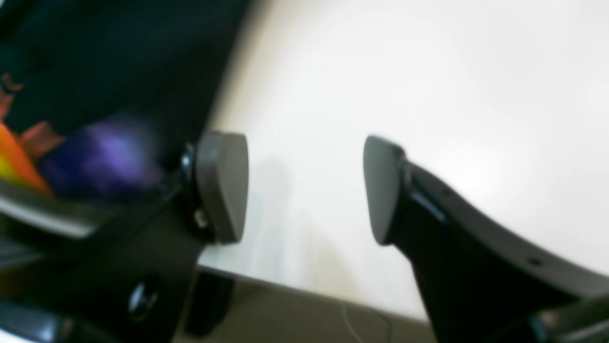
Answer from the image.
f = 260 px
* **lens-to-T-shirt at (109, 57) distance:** 181 mm.
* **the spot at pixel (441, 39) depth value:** 173 mm.
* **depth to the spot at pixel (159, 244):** 69 mm.
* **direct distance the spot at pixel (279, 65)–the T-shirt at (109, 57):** 121 mm.
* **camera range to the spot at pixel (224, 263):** 167 mm.
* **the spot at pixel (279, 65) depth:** 176 mm.
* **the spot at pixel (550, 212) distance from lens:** 164 mm.
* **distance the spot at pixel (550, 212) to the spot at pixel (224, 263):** 211 mm.
